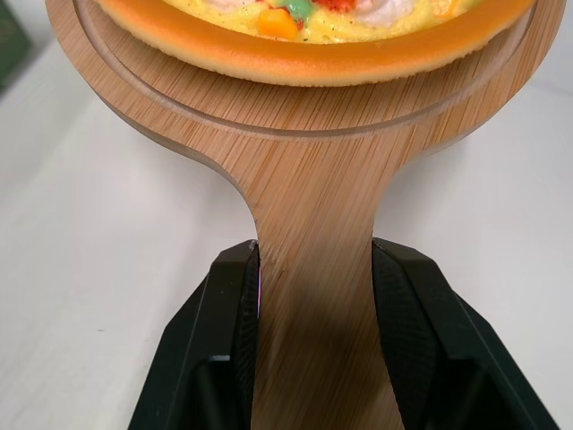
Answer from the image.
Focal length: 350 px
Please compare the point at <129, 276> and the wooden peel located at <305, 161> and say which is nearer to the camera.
wooden peel located at <305, 161>
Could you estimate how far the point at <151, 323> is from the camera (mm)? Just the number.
150
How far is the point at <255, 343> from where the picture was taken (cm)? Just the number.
8.1
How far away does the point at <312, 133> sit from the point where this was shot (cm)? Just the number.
10.1
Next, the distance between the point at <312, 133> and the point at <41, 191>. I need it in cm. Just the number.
14.5
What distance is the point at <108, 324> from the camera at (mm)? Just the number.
149
